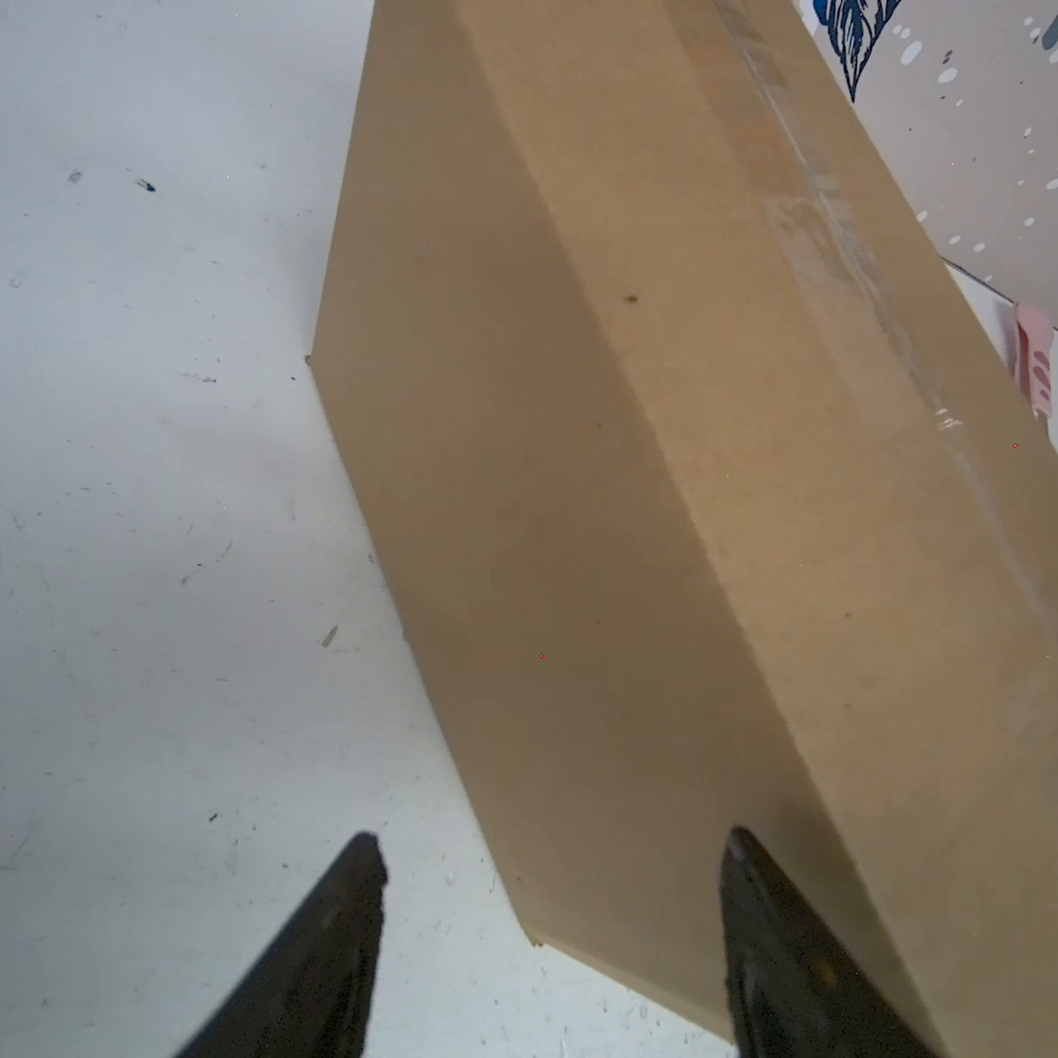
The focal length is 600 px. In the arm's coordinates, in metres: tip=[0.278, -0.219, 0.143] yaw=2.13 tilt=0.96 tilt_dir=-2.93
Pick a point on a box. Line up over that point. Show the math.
Box: pixel (766, 597)
Going straight down, the gripper lands at: (371, 824)
Offset right in the picture ≈ 0.026 m
Offset up in the picture ≈ 0.037 m
Picture right, in the arm's axes = (cos(yaw), sin(yaw)) = (cos(2.13), sin(2.13)) = (-0.531, 0.848)
Picture up, in the arm's axes = (-sin(yaw), cos(yaw)) = (-0.848, -0.531)
Move = offset right * picture right + offset up * picture up = 0.026 * (-0.531, 0.848) + 0.037 * (-0.848, -0.531) = (-0.045, 0.002) m
Goal = tip + move = (0.278, -0.219) + (-0.045, 0.002) = (0.233, -0.217) m
Distance to move = sqrt((-0.045)^2 + 0.002^2) = 0.045 m
Lined up to begin with (within 0.02 m)? 0.045 >= 0.02, so no
